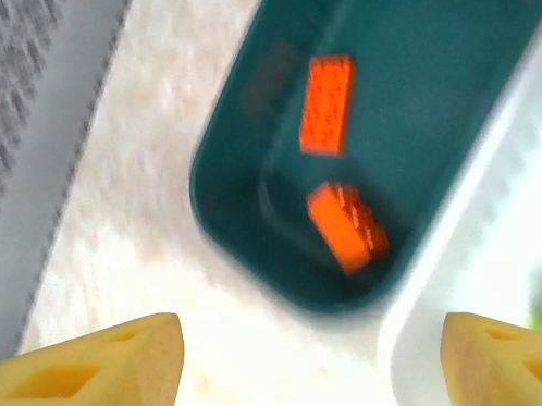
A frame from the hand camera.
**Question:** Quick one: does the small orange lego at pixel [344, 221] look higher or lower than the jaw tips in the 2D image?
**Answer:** higher

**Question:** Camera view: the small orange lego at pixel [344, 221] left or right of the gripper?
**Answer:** right

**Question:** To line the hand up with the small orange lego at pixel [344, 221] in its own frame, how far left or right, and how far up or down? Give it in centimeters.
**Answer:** right 2.1 centimeters / down 6.7 centimeters

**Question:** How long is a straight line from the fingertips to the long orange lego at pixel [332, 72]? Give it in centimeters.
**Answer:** 23.5 centimeters

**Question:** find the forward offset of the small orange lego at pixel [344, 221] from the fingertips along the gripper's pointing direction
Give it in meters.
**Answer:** 0.152 meters

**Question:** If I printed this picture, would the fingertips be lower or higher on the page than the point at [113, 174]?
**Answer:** lower

